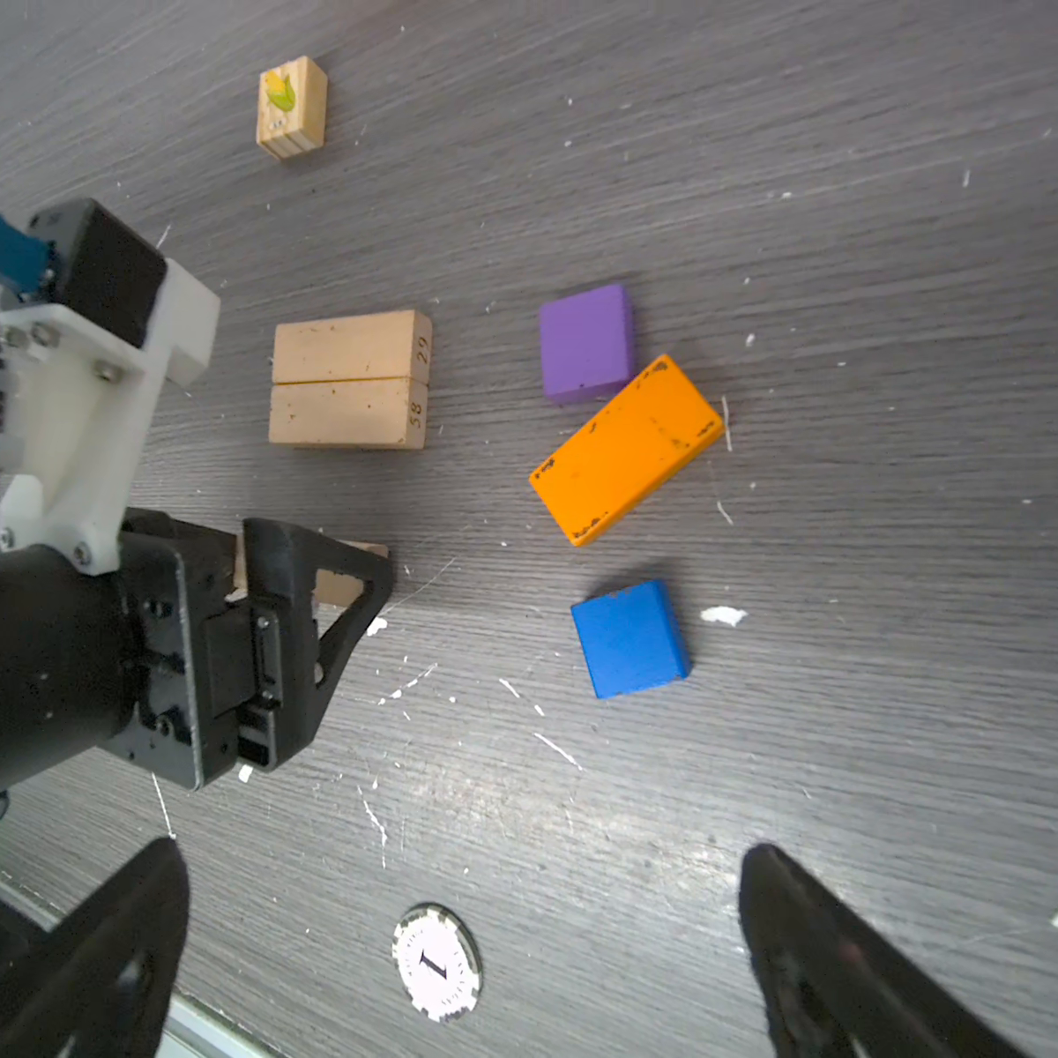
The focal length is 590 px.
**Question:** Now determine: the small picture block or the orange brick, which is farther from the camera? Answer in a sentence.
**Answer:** Of the small picture block and the orange brick, the one with the larger depth is the small picture block.

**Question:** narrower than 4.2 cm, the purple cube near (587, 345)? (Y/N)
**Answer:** Y.

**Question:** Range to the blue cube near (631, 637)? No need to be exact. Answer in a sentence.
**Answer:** From where the picture was taken, the blue cube near (631, 637) is about 19 cm away.

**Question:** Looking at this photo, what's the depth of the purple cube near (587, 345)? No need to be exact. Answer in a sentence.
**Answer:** From where the picture was taken, the purple cube near (587, 345) is about 20 cm away.

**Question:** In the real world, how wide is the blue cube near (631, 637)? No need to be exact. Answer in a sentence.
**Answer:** The real-world width of the blue cube near (631, 637) is close to 3 cm.

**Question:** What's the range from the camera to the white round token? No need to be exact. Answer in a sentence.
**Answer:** By my estimate, the white round token is 23 cm from the camera.

